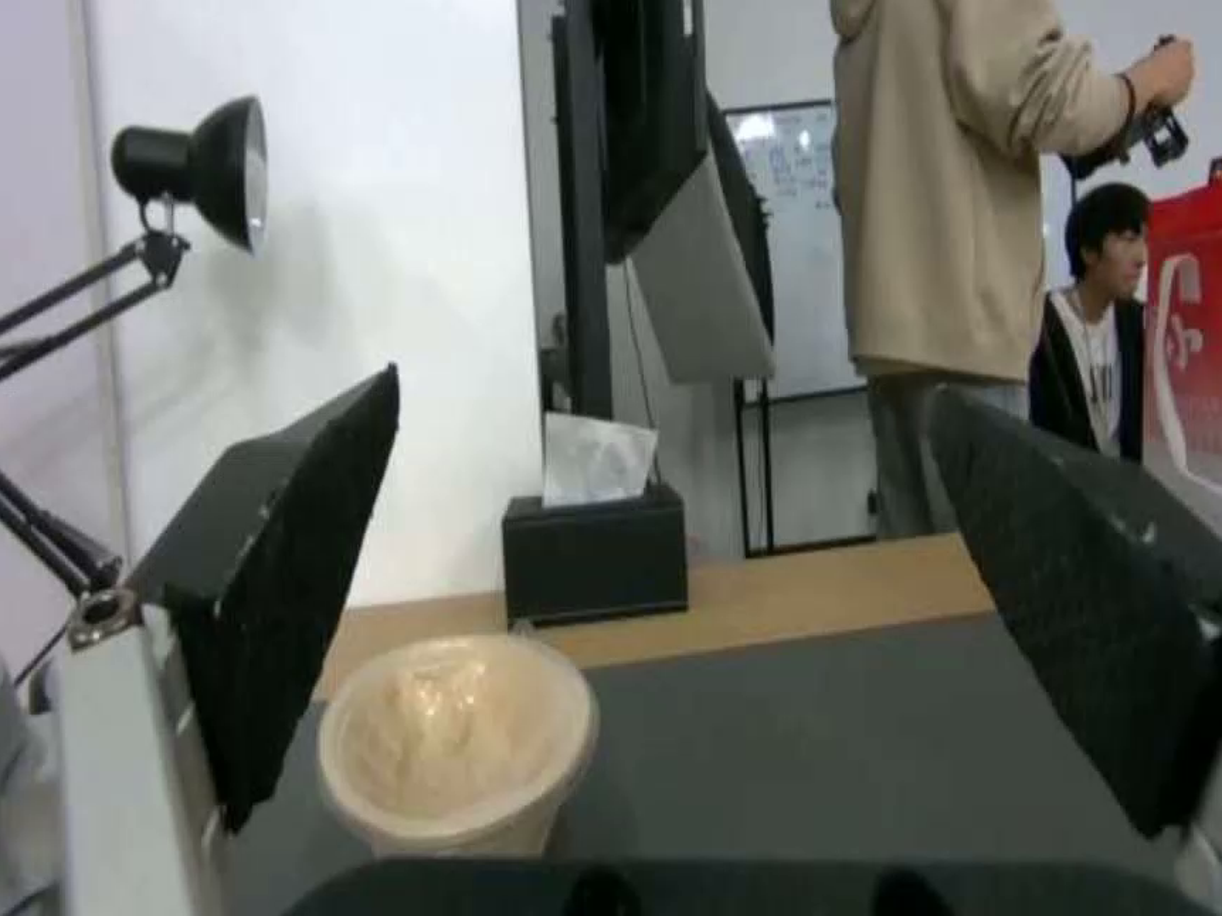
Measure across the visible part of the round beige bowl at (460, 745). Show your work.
True size ≈ 15.2 cm
Endpoints: (319, 745), (593, 745)
Size in the image = 593 − 319 = 274 px
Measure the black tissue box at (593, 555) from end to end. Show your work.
True size ≈ 19.4 cm
Endpoints: (504, 564), (685, 547)
Size in the image = √((685 − 504)² + (564 − 547)²) = 182 px
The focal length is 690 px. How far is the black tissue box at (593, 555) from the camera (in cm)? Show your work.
Distance = focal length × true size / size in the image = 690 × 19.4 / 182 = 73.5 cm
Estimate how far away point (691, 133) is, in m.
0.880
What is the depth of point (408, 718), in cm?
45.9
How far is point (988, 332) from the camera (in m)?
1.269
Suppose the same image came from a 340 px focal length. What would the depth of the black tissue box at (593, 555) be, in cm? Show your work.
Distance = focal length × true size / size in the image = 340 × 19.4 / 182 = 36.2 cm
